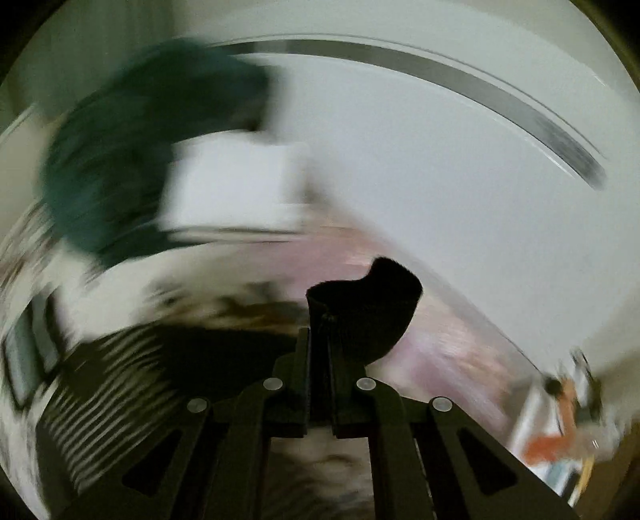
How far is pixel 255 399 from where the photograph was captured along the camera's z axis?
7.6 centimetres

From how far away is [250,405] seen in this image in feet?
0.239

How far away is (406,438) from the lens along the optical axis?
0.056 m

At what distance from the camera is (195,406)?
2.73 inches

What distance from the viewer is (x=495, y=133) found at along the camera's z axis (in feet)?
0.892

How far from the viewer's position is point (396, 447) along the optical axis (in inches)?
2.11

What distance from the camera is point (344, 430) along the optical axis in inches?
2.82

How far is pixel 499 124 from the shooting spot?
258 mm
